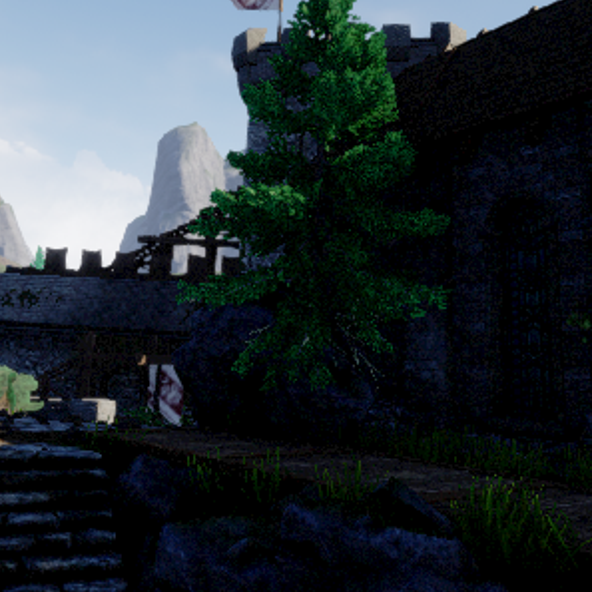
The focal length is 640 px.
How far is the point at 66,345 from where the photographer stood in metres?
33.6

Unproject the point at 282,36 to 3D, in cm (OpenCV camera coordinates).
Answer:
(-77, -1346, 3171)

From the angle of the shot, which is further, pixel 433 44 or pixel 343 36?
pixel 433 44

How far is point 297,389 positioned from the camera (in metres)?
10.9

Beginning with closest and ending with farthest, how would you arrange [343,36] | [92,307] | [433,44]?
[343,36] < [433,44] < [92,307]

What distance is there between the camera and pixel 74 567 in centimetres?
694

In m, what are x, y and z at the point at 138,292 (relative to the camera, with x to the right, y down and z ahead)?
(-8.45, -0.34, 33.49)

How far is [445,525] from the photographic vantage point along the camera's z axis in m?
5.04

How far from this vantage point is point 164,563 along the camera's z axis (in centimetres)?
585

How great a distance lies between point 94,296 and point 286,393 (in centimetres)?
2479

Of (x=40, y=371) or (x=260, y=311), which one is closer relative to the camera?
(x=260, y=311)

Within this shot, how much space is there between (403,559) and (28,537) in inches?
183

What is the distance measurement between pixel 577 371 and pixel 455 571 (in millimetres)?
7540

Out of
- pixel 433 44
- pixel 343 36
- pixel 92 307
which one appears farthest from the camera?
pixel 92 307

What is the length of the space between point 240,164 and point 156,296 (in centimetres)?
2241

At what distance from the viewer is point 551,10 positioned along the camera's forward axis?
1328 cm

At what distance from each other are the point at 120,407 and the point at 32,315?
6785mm

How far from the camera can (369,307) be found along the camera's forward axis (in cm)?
1036

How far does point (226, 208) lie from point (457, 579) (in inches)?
303

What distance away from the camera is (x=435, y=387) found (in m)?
12.7

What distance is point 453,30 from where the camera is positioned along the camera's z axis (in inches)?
1221

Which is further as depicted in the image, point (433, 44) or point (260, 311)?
point (433, 44)

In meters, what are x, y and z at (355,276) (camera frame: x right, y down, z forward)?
(0.94, -0.38, 10.60)
